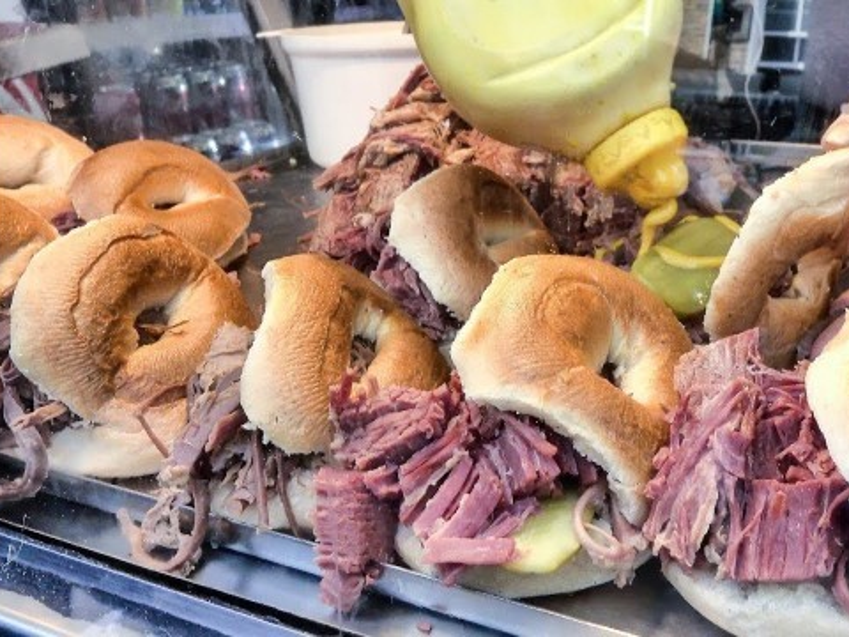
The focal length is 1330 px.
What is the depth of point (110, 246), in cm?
68.9
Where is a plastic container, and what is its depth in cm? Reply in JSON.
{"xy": [345, 80], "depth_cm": 88.6}
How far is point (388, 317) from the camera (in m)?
0.71
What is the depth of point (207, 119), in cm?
85.0
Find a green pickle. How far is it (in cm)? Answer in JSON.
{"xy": [681, 278], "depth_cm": 72.4}
